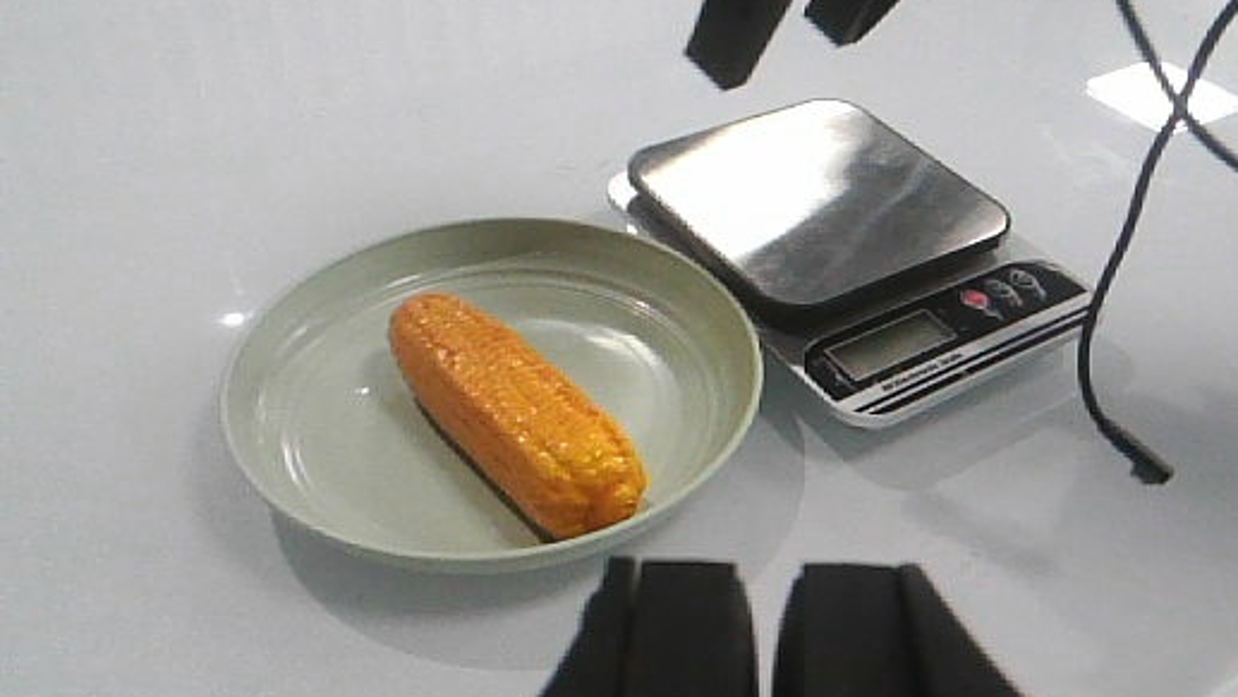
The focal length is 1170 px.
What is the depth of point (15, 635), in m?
0.375
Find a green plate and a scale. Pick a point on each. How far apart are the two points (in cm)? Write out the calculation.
Green plate: pixel (326, 434), depth ≈ 43.4 cm
Scale: pixel (880, 274), depth ≈ 48.8 cm
Gap in the image plane ≈ 21.9 cm
Depth gap = 48.8 − 43.4 = 5.4 cm
Total distance = √(gap in the image plane² + depth gap²) = √(21.9² + 5.4²) = 22.6 cm
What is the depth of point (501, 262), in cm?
51.8
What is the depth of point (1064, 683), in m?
0.386
